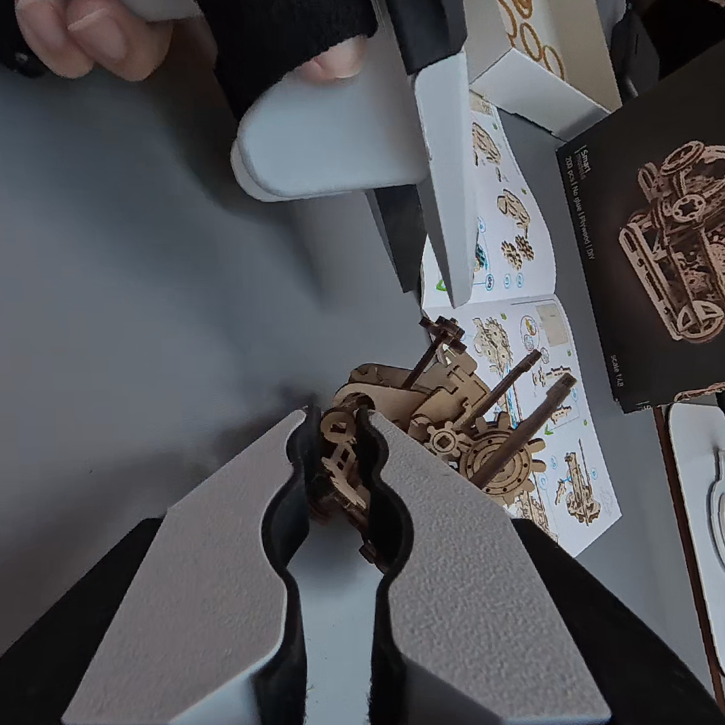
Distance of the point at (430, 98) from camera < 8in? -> Yes
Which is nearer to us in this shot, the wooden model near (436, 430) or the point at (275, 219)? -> The wooden model near (436, 430)
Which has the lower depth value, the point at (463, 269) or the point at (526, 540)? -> The point at (526, 540)
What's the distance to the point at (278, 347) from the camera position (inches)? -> Approximately 8.1in
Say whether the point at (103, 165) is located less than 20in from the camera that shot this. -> Yes
